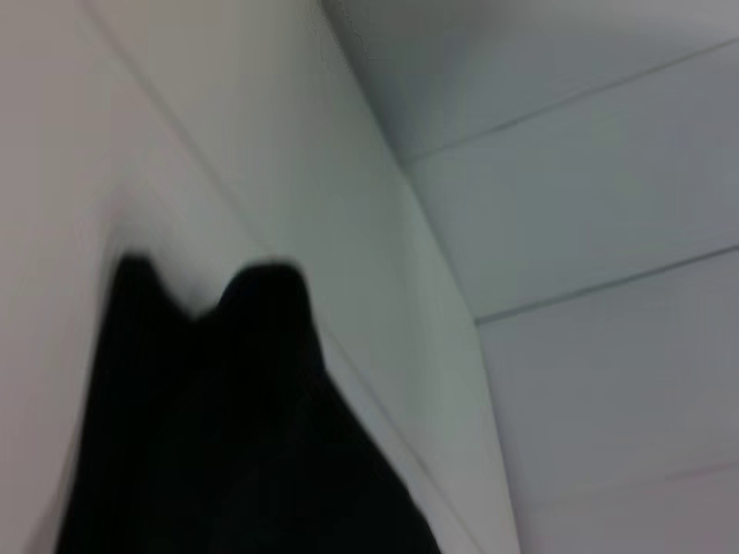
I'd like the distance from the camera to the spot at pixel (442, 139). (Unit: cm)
103.3
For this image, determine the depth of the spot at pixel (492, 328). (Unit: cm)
126.8
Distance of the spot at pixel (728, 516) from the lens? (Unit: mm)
954
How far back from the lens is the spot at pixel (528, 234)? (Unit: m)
1.156
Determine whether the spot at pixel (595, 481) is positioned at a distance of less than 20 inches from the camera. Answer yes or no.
no
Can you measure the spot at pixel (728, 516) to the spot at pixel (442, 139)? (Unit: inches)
25.6
